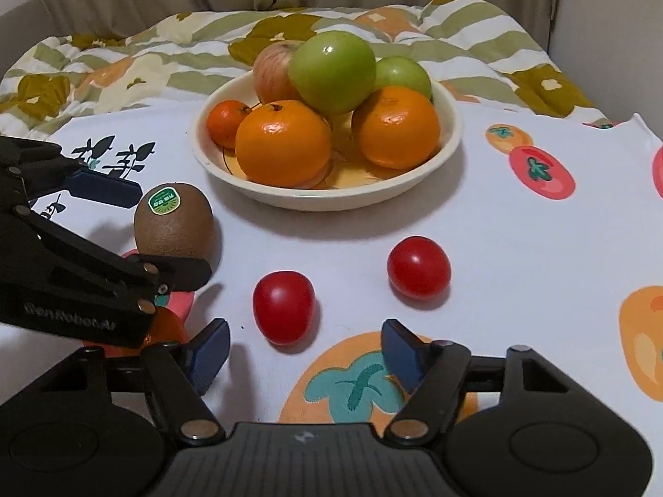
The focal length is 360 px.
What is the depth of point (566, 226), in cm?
19.7
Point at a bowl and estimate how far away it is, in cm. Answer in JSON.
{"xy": [354, 189], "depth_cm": 18.7}
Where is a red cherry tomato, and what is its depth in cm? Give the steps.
Pixel: (282, 297)
Endpoints: (283, 271), (283, 345)
Span in pixels = 345 − 271 = 74 px
Physical span ≈ 3.6 cm
Distance = focal length × physical span / span in pixels = 360 × 3.6 / 74 = 17.5 cm
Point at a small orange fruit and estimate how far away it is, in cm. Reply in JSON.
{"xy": [394, 127], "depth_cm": 20.8}
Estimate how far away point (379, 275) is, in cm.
19.3
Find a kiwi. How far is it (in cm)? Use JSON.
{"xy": [173, 222], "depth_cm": 18.8}
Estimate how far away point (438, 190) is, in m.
0.229
